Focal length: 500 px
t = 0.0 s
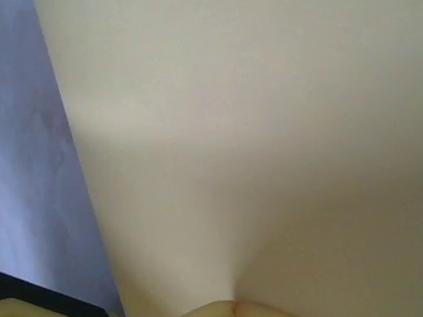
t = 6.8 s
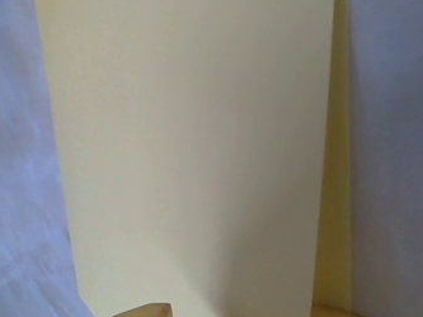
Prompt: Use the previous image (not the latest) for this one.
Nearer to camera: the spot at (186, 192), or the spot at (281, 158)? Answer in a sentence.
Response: That's the spot at (281, 158).

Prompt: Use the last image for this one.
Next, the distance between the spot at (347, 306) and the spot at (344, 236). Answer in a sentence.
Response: The distance is about 1.3 centimetres.

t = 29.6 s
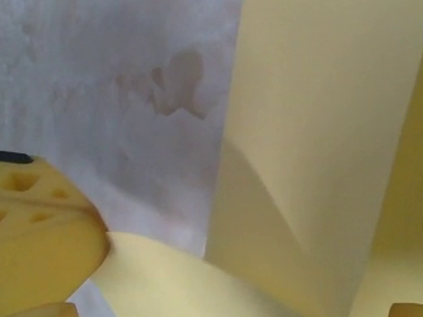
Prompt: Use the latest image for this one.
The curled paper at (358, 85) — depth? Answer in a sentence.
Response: I'd say 12.8 centimetres.

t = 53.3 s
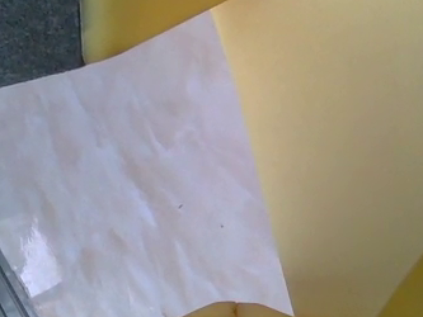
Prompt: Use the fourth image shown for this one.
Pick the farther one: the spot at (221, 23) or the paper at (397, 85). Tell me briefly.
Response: Farther: the spot at (221, 23)

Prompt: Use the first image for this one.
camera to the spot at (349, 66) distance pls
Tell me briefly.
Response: Close to 6.4 centimetres.

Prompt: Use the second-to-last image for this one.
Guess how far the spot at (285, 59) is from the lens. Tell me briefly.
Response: Looks like 15.1 centimetres.

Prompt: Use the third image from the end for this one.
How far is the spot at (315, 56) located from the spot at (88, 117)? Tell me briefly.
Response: Best guess: 7.9 centimetres.

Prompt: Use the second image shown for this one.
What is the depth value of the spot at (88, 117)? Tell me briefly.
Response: About 13.5 centimetres.

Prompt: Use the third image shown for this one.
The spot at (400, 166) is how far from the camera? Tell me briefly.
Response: Depth: 11.8 centimetres.

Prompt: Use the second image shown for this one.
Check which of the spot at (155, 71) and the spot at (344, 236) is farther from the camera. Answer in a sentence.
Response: The spot at (155, 71) is the farther one.

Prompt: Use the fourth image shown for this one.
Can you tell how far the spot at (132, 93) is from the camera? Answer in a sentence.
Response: It's 14.2 centimetres away.

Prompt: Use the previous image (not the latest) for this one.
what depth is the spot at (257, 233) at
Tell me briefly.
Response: 16.1 centimetres, roughly.

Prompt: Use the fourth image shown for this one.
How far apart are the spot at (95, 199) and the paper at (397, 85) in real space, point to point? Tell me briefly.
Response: Roughly 12.0 centimetres in a straight line.

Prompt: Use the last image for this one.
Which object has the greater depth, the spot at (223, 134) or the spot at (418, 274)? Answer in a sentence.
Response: The spot at (223, 134) sits farther back.

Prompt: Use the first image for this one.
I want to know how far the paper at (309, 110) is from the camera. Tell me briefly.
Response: About 7.1 centimetres.

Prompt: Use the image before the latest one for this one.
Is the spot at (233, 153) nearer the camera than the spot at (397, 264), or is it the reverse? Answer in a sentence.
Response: The spot at (397, 264) is nearer.

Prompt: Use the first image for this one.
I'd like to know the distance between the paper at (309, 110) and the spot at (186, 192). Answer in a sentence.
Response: It's about 3.8 centimetres.

